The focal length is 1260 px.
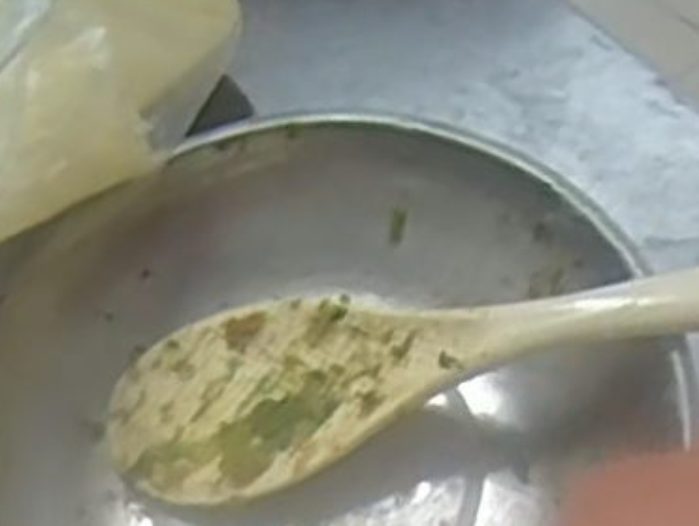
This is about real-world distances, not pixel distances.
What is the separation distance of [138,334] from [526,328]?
0.161 metres

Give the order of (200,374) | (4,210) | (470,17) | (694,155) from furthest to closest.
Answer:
(470,17)
(694,155)
(200,374)
(4,210)

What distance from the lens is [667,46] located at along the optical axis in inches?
64.62

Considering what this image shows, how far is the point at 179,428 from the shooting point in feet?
1.566

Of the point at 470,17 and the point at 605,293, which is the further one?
the point at 470,17

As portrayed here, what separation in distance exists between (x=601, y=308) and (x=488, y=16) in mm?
203

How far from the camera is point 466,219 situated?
0.499 meters

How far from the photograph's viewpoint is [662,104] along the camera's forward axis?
551 mm

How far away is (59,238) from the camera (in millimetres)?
460

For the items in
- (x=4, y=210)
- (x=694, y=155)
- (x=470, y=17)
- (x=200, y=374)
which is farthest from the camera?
(x=470, y=17)

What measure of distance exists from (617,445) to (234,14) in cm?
22.4

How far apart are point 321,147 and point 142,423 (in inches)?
5.05

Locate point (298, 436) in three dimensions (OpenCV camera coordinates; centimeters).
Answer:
(-1.9, 6.3, 45.7)

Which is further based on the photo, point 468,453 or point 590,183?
point 590,183

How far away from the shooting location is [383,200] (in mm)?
506

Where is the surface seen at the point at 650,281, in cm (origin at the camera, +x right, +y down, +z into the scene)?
(10.3, 0.7, 43.7)

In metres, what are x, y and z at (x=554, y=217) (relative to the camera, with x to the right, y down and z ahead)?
(0.076, -0.016, 0.477)

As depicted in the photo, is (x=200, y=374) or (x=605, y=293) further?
(x=200, y=374)

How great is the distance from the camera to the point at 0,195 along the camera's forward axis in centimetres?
42.9

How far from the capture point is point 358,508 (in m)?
0.458

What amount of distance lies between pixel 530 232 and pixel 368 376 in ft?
0.279

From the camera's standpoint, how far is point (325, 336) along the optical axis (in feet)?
1.556
